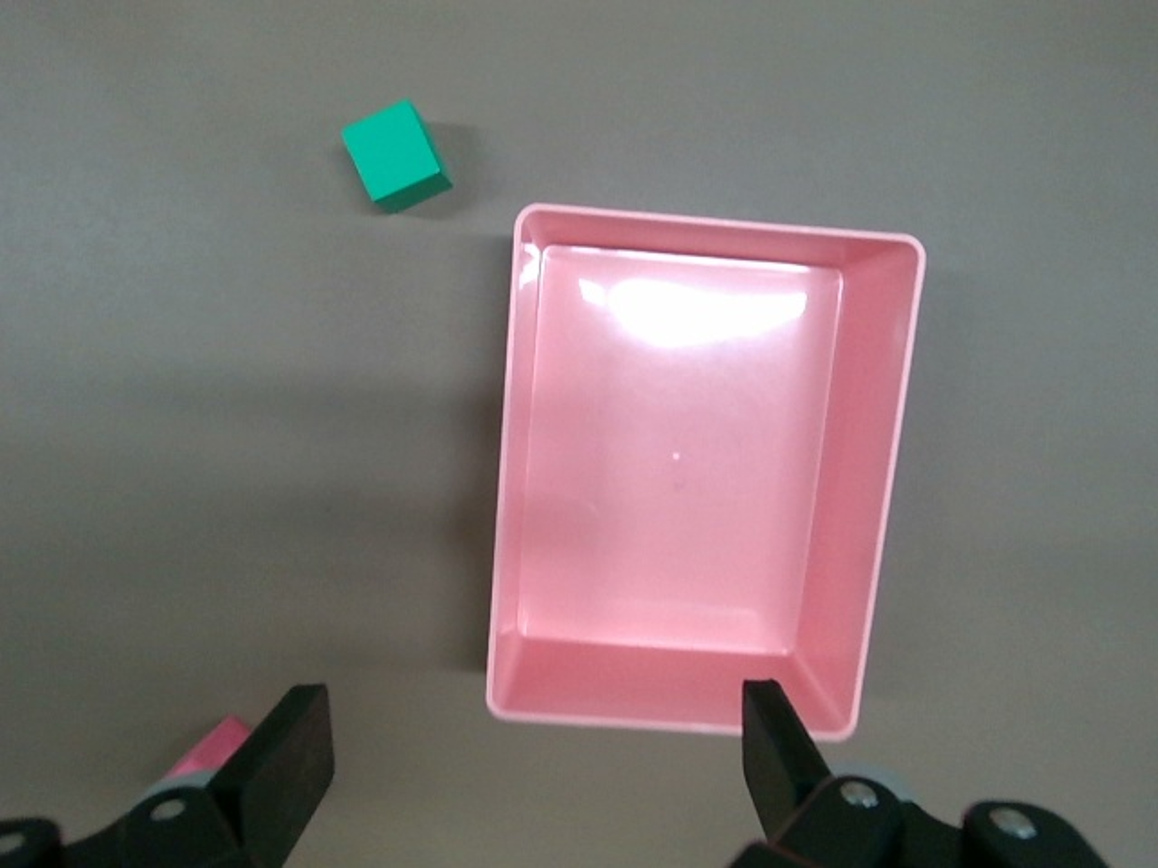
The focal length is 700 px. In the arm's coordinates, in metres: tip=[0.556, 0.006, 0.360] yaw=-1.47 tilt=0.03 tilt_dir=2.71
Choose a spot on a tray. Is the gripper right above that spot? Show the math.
Tray: at (509, 454)
Spot straight below the gripper: (571, 448)
Error right in the picture ≈ -0.036 m
Error up in the picture ≈ 0.011 m
Picture right, in the arm's axes = (cos(yaw), sin(yaw)) = (cos(-1.47), sin(-1.47)) = (0.101, -0.995)
Picture up, in the arm's axes = (-sin(yaw), cos(yaw)) = (0.995, 0.101)
Move = error right × picture right + error up × picture up = -0.036 × (0.101, -0.995) + 0.011 × (0.995, 0.101) = (0.007, 0.037) m
Target = tip + move = (0.556, 0.006) + (0.007, 0.037) = (0.563, 0.043) m
Length of the move = √(0.007² + 0.037²) = 0.038 m
Lined up (within 0.02 m)? 0.038 ≥ 0.02, so no
